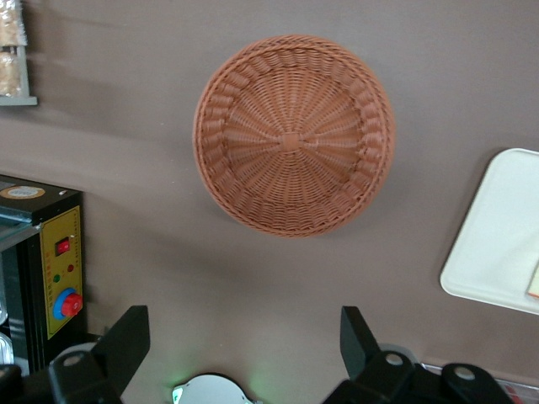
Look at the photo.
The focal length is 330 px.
Getting the TCP in line with the basket at 294,135 takes 2.0 inches to the right and 4.1 inches up.
The approach depth from the fingertips to the basket at 294,135 is about 14.6 inches.
